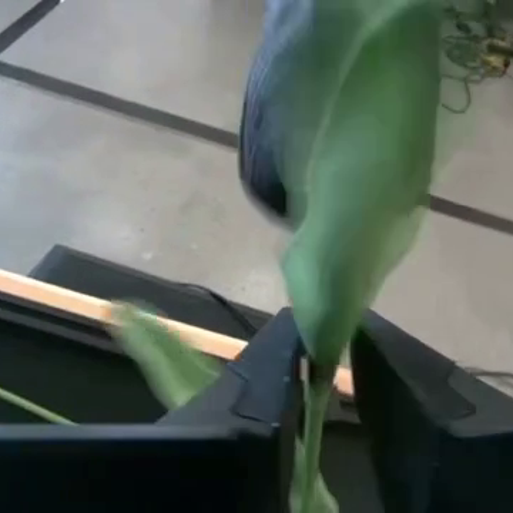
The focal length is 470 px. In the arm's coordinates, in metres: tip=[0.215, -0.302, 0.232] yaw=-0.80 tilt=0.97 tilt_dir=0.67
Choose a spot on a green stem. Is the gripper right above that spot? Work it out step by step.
Green stem: pixel (315, 364)
Spot straight below the gripper: (335, 330)
Offset right in the picture ~ -0.008 m
Offset up in the picture ~ -0.014 m
Picture right, in the arm's axes = (cos(yaw), sin(yaw)) = (cos(-0.80), sin(-0.80)) = (0.697, -0.717)
Picture up, in the arm's axes = (-sin(yaw), cos(yaw)) = (0.717, 0.697)
Move = offset right * picture right + offset up * picture up = -0.008 * (0.697, -0.717) + (-0.014) * (0.717, 0.697) = (-0.016, -0.004) m
New position = tip + move = (0.215, -0.302) + (-0.016, -0.004) = (0.199, -0.306) m
Length of the move = sqrt((-0.016)**2 + (-0.004)**2) = 0.016 m
Lined up (within 0.02 m)? 0.016 < 0.02, so yes
